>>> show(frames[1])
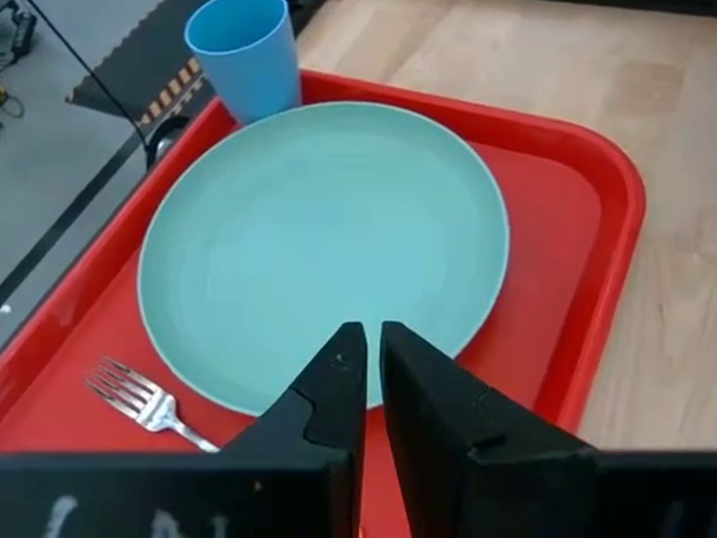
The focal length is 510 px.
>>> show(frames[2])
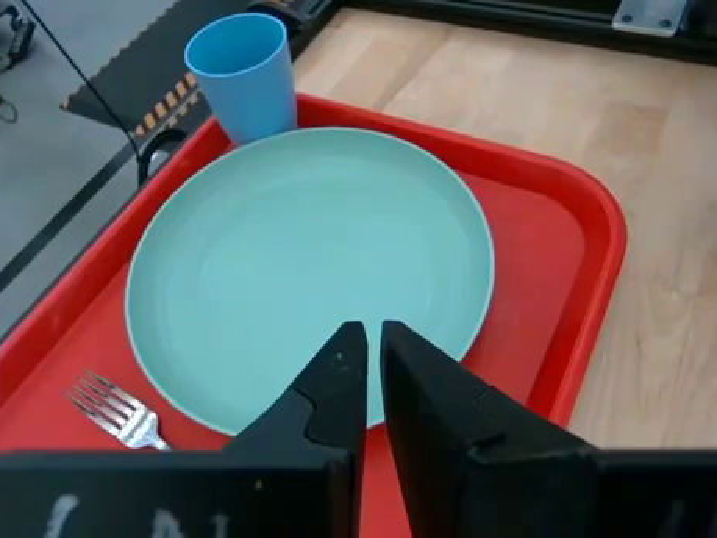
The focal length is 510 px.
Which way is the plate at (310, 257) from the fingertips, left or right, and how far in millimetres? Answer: Left by 23 millimetres
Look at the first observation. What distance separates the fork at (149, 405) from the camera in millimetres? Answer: 330 millimetres
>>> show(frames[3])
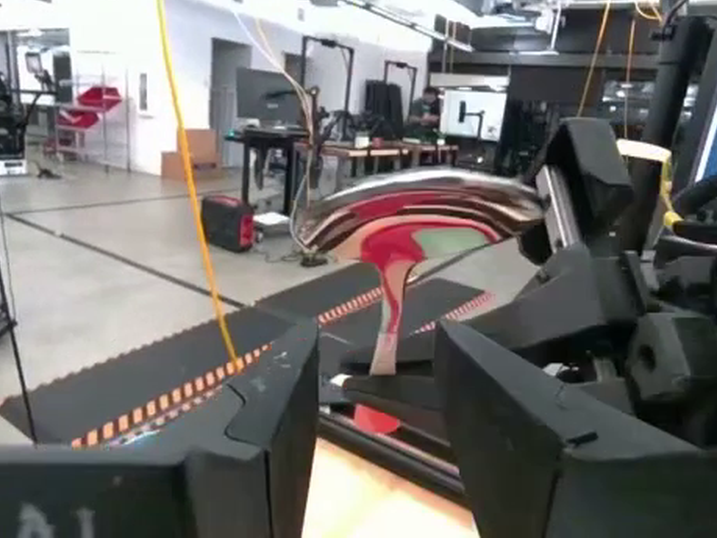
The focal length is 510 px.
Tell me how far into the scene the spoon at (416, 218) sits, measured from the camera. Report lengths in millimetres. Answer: 159 millimetres
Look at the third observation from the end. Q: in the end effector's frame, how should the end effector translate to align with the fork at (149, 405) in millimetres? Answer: Left by 127 millimetres / down by 146 millimetres
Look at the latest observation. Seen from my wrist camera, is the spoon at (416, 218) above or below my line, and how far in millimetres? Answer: Up by 14 millimetres
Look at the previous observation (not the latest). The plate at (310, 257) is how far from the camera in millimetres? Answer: 379 millimetres
